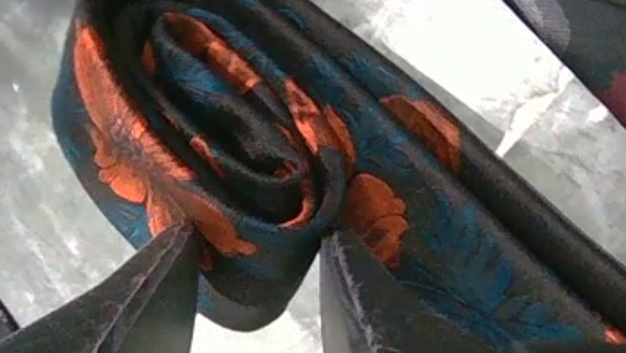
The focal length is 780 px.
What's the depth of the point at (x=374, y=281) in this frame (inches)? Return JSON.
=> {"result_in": 4.3}
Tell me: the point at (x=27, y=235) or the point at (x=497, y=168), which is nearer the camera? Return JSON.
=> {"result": "point at (x=497, y=168)"}
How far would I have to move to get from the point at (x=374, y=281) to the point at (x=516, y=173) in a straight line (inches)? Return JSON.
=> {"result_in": 1.9}
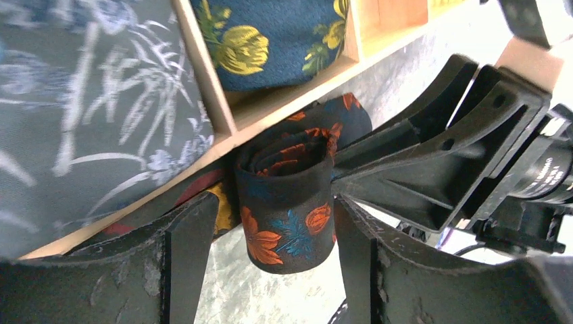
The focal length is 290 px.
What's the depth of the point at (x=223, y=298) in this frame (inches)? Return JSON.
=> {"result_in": 8.4}
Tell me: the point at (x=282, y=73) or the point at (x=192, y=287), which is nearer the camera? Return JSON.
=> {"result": "point at (x=192, y=287)"}
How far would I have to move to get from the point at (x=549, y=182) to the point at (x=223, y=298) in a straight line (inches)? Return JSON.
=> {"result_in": 9.1}
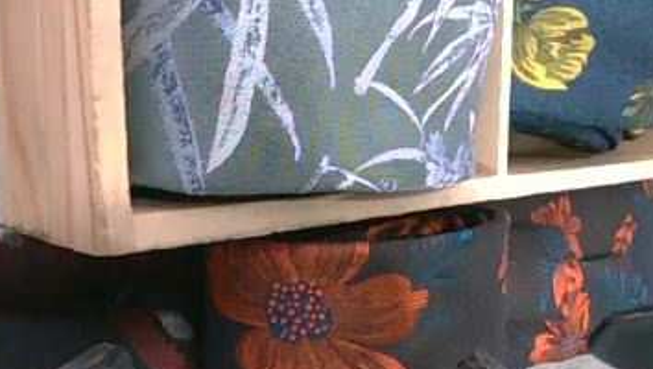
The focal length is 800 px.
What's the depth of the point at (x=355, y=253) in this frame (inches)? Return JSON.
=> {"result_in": 6.3}
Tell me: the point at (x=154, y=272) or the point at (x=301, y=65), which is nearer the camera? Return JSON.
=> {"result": "point at (x=301, y=65)"}
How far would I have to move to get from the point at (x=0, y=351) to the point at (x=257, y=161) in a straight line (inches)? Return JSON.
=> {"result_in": 2.7}
